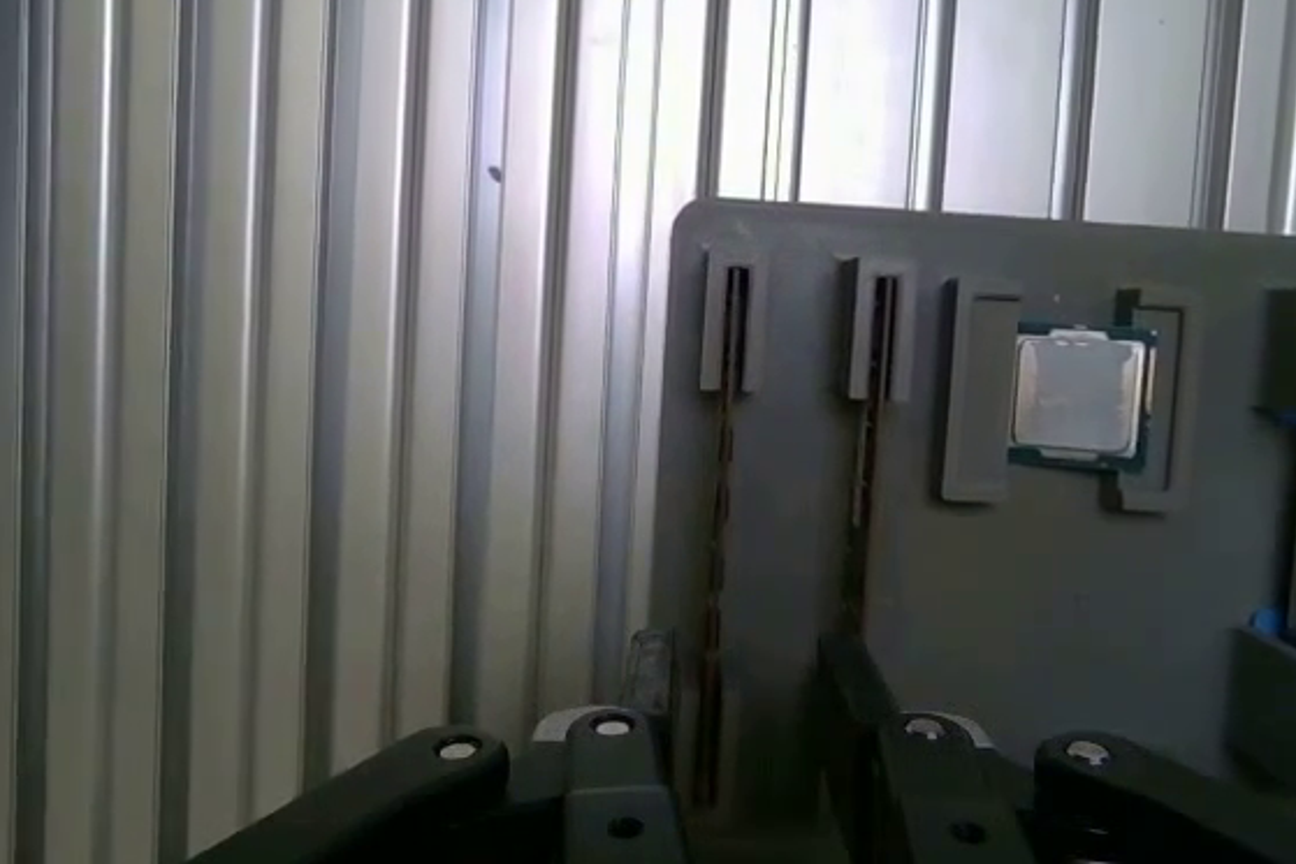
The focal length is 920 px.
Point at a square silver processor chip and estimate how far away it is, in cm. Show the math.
Pixel: (1081, 401)
Endpoints: (1077, 463), (1086, 328)
Apparent size = √((1086 − 1077)² + (463 − 328)²) = 135 px
True size ≈ 3.5 cm
Distance from the camera = focal length × true size / apparent size = 920 × 3.5 / 135 = 23.9 cm
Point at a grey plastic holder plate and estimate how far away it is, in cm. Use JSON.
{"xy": [1065, 601], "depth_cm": 24.5}
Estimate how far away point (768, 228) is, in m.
0.238
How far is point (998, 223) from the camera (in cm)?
24.0
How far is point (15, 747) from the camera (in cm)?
25.2
